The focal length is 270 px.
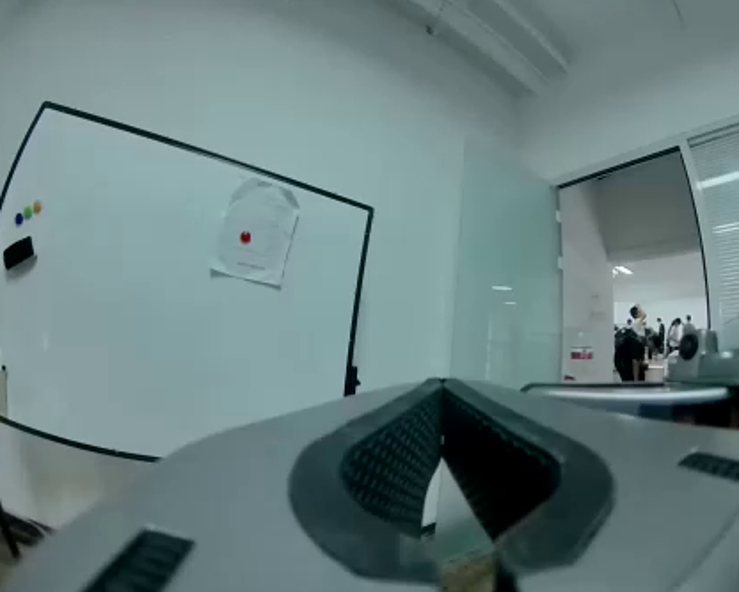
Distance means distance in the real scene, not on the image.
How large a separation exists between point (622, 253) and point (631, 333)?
0.576m

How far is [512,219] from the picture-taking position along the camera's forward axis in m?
1.320

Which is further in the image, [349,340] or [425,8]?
[425,8]

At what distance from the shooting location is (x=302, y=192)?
83.3 centimetres

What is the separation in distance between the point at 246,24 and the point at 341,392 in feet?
5.909

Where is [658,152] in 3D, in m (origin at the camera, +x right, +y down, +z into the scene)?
(1.633, -0.782, 0.825)

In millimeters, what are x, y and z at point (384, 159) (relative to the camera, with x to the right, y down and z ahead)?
(57, -719, 1306)

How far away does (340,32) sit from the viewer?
1172 mm

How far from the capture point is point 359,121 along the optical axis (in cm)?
124.7

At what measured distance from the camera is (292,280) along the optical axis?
838 millimetres

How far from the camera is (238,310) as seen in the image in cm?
77.2

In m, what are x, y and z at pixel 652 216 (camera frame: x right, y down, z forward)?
(1.754, -0.437, 1.039)

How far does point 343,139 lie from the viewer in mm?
1217

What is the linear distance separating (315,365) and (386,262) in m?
0.630

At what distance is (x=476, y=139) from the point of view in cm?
158.6

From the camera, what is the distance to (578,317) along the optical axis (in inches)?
57.15

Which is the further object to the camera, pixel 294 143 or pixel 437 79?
pixel 437 79

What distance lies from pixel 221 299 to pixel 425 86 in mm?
1717

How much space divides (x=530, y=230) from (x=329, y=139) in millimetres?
1249

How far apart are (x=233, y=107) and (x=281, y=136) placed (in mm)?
259
